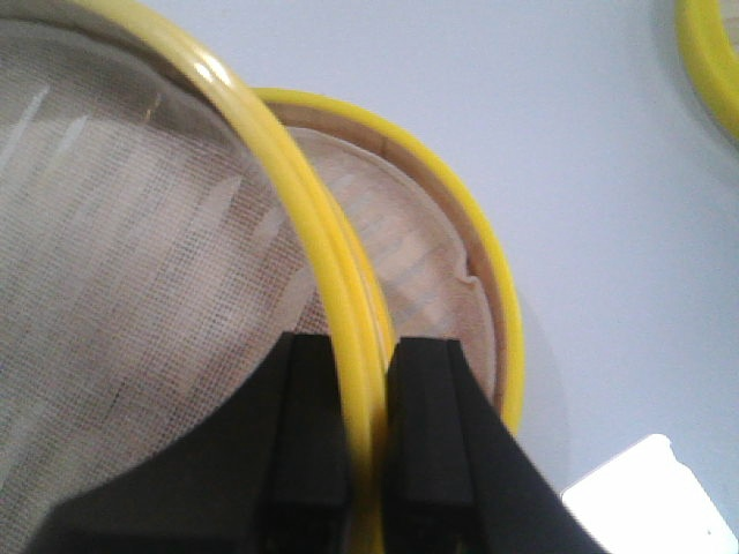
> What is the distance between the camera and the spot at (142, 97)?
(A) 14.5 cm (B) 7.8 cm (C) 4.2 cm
A
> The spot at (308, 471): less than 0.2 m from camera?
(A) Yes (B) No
A
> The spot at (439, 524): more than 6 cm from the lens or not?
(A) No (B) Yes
B
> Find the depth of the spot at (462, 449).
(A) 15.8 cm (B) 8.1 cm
B
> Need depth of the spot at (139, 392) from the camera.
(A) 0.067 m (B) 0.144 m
B
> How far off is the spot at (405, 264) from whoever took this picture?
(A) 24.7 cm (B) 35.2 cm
A
